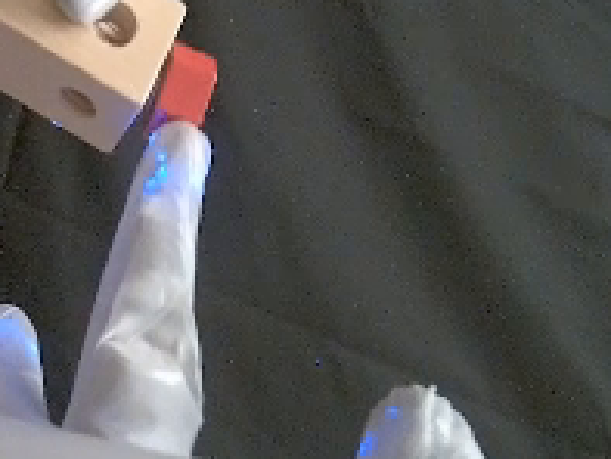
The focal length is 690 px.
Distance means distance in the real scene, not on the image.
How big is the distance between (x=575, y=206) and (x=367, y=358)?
245 mm

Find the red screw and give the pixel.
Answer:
(187,85)

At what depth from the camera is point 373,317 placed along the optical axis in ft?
2.471

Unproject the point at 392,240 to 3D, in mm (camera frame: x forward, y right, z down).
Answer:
(757, 75, 12)

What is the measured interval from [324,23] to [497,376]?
1.225ft

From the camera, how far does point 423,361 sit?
771 millimetres

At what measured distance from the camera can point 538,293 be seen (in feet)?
2.648

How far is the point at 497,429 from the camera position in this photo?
79.9cm

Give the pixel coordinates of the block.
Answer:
[48,7]

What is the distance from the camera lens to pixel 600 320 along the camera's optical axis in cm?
82.9

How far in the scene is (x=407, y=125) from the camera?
75.8 cm

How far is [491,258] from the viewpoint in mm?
790

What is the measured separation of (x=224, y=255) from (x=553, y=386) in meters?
0.359

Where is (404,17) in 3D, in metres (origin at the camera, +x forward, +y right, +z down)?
(0.754, 0.082, -0.186)

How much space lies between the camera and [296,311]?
72.7 cm

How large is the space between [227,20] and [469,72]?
24.1 centimetres
